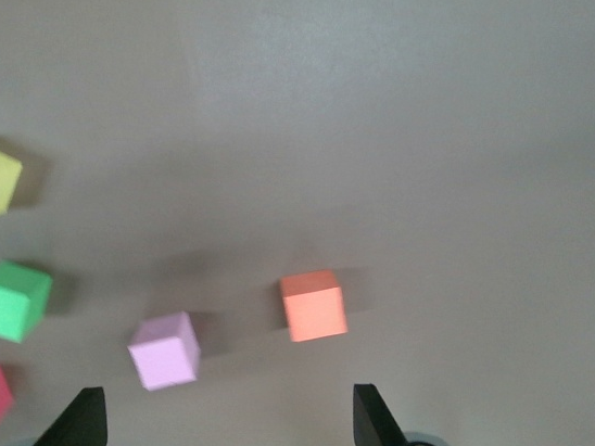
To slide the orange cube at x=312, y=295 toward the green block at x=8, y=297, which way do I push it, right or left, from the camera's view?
left

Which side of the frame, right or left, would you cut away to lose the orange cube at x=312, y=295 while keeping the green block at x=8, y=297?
right

